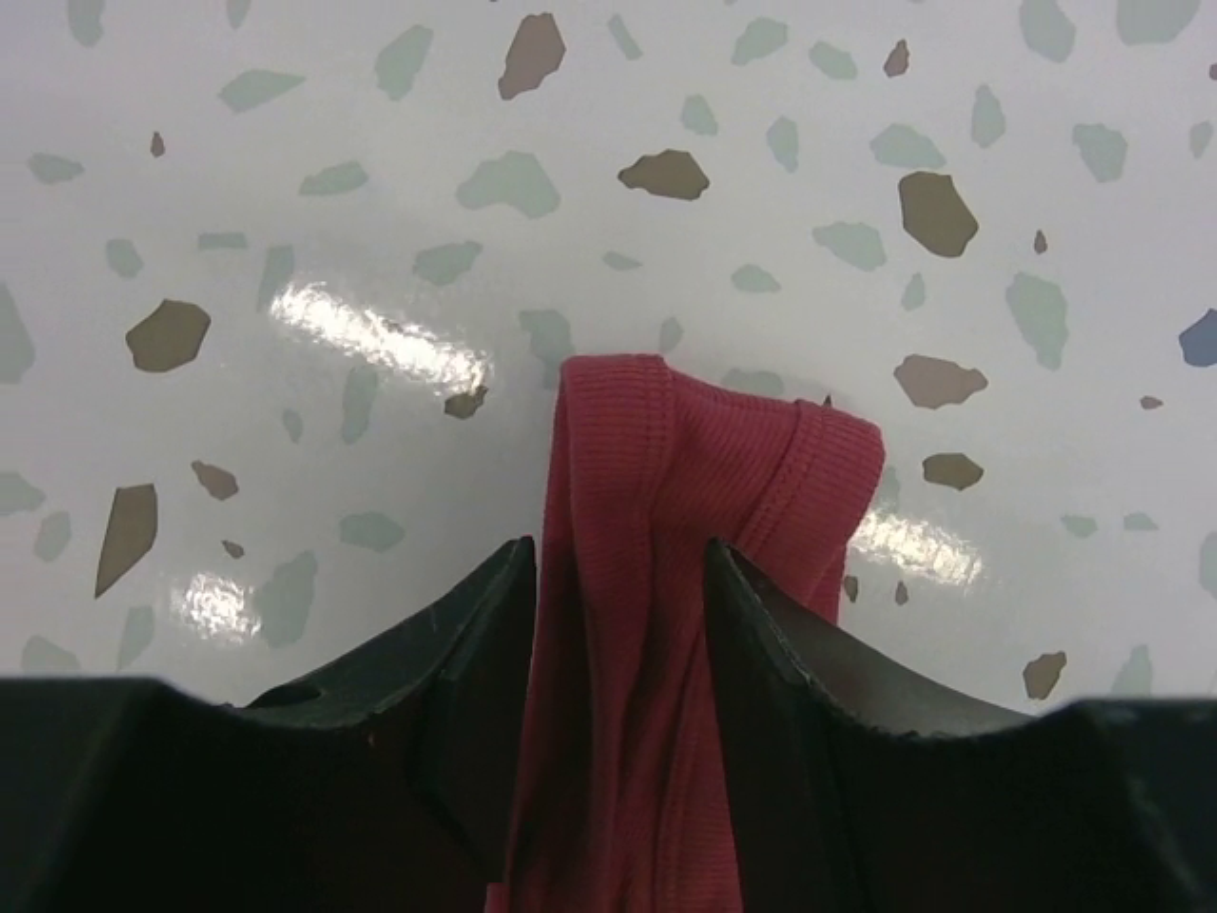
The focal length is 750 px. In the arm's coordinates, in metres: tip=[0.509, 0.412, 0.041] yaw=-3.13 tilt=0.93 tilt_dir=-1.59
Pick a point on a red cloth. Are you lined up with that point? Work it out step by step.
Red cloth: pixel (670, 461)
Spot straight below the gripper: (616, 558)
Error right in the picture ≈ 0.010 m
Error up in the picture ≈ 0.019 m
Picture right, in the arm's axes = (cos(yaw), sin(yaw)) = (cos(-3.13), sin(-3.13)) = (-1.000, -0.012)
Picture up, in the arm's axes = (-sin(yaw), cos(yaw)) = (0.012, -1.000)
Move = error right × picture right + error up × picture up = 0.010 × (-1.000, -0.012) + 0.019 × (0.012, -1.000) = (-0.010, -0.019) m
New position = tip + move = (0.509, 0.412) + (-0.010, -0.019) = (0.499, 0.393) m
Length of the move = √((-0.010)² + (-0.019)²) = 0.021 m
Lined up (within 0.02 m)? 0.021 ≥ 0.02, so no
